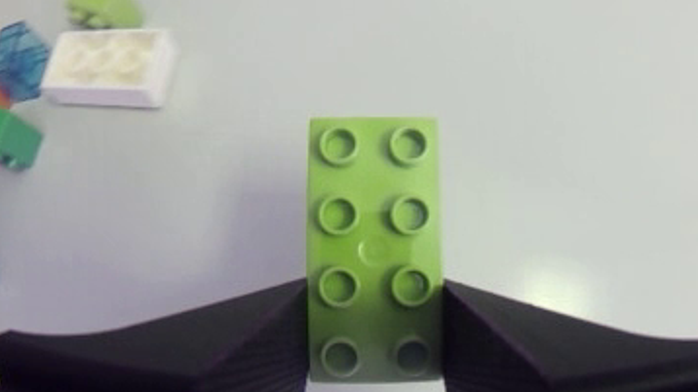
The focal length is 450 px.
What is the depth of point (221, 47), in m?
0.20
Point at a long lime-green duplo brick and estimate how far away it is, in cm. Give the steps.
Pixel: (375, 244)
Opposite edges: (375, 117), (375, 383)
Span in pixels = 383 − 117 = 266 px
True span ≈ 6.3 cm
Depth = focal length × true span / span in pixels = 450 × 6.3 / 266 = 10.7 cm
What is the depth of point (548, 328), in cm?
6.6
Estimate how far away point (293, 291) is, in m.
0.09
